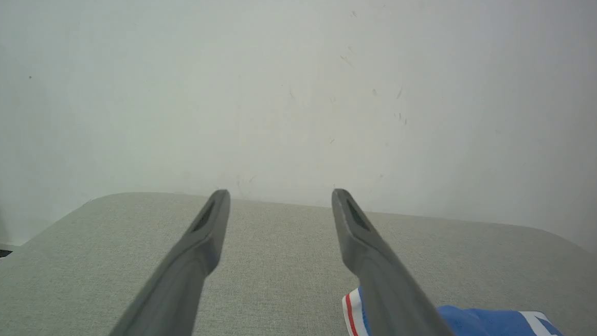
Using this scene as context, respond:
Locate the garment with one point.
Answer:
(481, 329)

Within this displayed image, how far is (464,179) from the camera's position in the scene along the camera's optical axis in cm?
72.4

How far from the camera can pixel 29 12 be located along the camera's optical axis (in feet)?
1.59

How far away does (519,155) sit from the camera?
2.321ft

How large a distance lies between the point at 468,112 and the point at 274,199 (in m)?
0.56

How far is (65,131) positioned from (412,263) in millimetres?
811

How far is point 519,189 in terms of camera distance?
2.465 feet

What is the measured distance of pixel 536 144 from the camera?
0.70 m

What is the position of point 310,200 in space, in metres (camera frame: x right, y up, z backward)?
(0.032, -0.090, -0.715)

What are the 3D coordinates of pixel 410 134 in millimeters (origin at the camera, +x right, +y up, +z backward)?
(288, 88, -662)

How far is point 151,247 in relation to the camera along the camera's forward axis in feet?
1.17

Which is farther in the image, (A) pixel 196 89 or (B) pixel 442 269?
(A) pixel 196 89

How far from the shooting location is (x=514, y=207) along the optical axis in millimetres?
775

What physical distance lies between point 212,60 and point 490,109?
2.308 feet

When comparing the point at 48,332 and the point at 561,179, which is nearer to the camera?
the point at 48,332

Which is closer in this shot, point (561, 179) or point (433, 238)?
point (433, 238)

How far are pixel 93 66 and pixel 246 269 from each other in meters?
0.58

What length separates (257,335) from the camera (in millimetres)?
255
